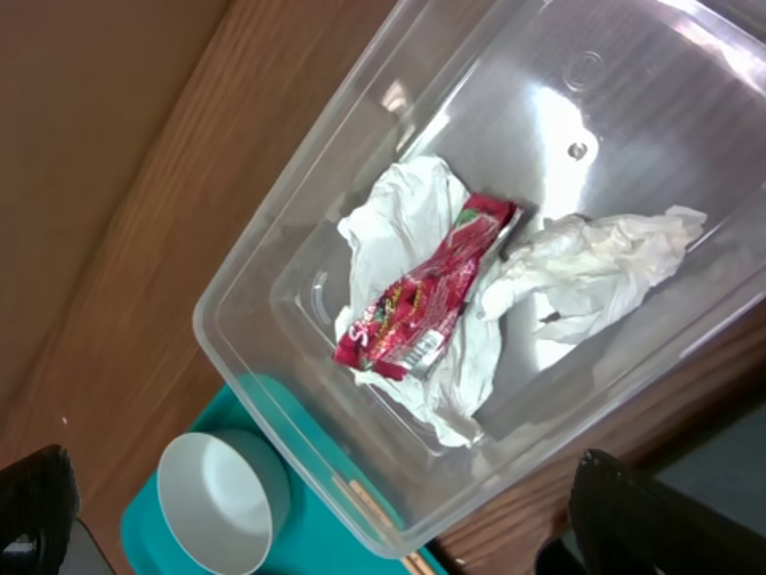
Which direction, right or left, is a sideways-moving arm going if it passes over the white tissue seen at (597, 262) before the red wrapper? Left.
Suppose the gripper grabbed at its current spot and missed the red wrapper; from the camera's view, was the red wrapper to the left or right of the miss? Right.
